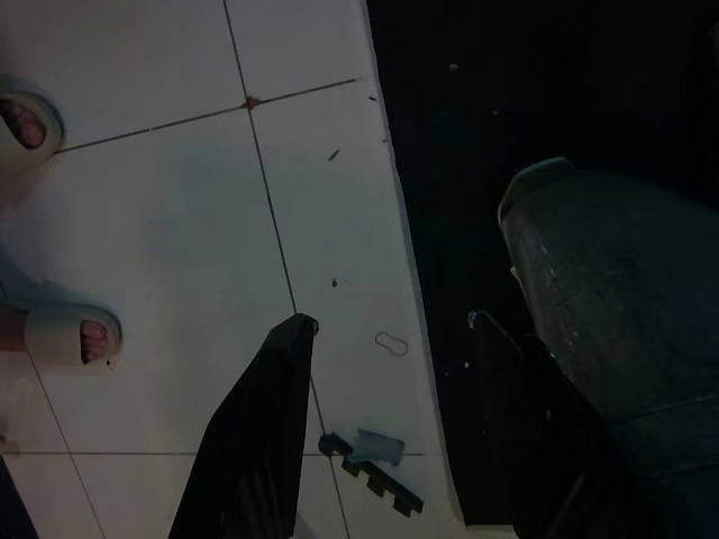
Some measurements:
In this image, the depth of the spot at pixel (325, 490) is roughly 0.786m.
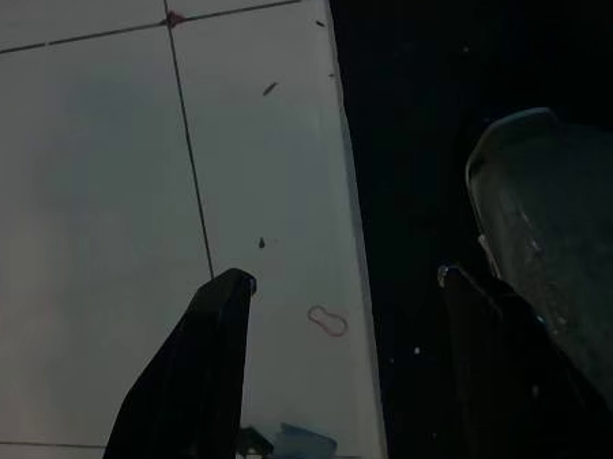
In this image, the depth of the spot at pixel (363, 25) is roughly 0.571m.
